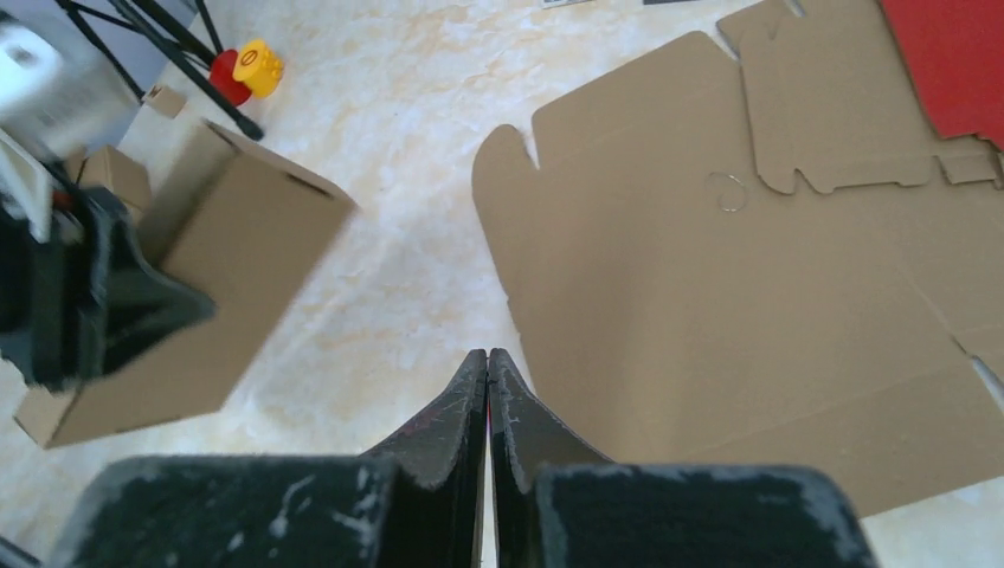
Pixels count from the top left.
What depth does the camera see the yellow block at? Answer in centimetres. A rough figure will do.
59 centimetres
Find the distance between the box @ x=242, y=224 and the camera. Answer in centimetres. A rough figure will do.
29 centimetres
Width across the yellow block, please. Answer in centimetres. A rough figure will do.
6 centimetres
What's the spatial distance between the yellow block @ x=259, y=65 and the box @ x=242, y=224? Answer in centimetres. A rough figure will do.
40 centimetres
